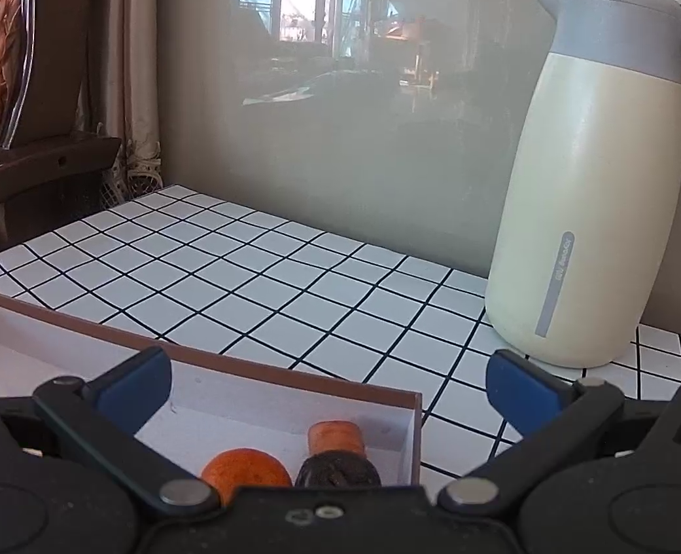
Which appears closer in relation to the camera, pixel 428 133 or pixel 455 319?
pixel 455 319

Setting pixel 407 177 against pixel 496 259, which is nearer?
pixel 496 259

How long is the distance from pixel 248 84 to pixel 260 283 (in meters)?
0.271

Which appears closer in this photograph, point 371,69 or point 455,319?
point 455,319

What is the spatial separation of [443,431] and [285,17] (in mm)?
451

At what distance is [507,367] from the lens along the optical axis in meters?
0.121

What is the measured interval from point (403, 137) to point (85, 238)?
0.344 meters

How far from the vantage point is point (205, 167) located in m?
0.628

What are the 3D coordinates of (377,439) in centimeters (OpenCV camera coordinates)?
(1.9, 8.6, 24.9)

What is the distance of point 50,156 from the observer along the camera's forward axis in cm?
49.0

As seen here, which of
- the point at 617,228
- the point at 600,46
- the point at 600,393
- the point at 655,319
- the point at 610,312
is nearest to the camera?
the point at 600,393

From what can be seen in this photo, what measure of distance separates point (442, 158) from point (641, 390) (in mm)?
286

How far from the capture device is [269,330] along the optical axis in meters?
0.358

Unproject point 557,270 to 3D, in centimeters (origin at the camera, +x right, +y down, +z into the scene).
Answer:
(14.4, -0.2, 30.4)

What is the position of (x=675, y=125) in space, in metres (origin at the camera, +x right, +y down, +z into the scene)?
(0.221, -0.094, 0.255)

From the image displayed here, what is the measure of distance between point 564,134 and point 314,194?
325 millimetres

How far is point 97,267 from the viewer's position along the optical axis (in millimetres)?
409

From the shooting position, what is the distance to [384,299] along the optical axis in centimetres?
40.8

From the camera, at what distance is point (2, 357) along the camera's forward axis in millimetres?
278

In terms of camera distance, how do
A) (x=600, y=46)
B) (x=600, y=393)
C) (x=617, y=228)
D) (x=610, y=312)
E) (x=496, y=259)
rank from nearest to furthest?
(x=600, y=393)
(x=600, y=46)
(x=617, y=228)
(x=610, y=312)
(x=496, y=259)

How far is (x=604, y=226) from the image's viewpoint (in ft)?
0.924

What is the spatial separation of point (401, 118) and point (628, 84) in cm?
25.7

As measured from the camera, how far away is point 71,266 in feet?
1.326
